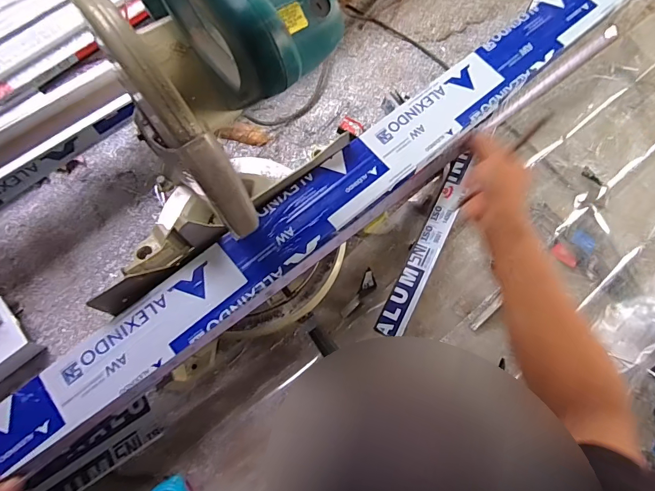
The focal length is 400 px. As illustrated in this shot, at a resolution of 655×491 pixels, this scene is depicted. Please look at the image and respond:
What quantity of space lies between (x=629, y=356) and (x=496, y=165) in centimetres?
45.4

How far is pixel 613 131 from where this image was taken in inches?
31.51

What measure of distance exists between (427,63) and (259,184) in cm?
48.6

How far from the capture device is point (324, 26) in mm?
419

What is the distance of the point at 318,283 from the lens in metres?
0.639

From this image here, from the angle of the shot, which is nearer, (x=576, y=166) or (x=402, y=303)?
(x=402, y=303)

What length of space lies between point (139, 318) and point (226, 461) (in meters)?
0.251

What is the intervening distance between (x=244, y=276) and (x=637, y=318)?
663 millimetres

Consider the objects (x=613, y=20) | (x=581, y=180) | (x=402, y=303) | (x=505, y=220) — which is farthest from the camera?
(x=613, y=20)

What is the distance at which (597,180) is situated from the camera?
0.755 m

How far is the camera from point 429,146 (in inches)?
26.14

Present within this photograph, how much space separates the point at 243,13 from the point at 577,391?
41.8cm

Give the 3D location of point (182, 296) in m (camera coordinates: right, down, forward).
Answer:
(-0.205, 0.072, 0.591)

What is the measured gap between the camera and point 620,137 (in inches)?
31.35

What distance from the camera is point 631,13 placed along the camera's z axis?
0.902m

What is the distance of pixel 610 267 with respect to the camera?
70.9 centimetres

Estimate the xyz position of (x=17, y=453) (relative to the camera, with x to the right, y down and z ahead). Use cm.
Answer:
(-37.7, 25.5, 52.4)

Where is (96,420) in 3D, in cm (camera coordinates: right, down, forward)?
(-30.1, 22.9, 55.3)

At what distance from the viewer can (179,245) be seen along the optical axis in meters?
0.595

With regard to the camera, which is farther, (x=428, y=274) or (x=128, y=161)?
(x=128, y=161)

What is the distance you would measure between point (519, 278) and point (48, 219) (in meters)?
0.790

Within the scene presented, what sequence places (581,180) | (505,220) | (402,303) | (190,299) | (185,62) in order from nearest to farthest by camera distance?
(185,62) < (505,220) < (190,299) < (402,303) < (581,180)

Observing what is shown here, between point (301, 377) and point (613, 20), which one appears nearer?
point (301, 377)
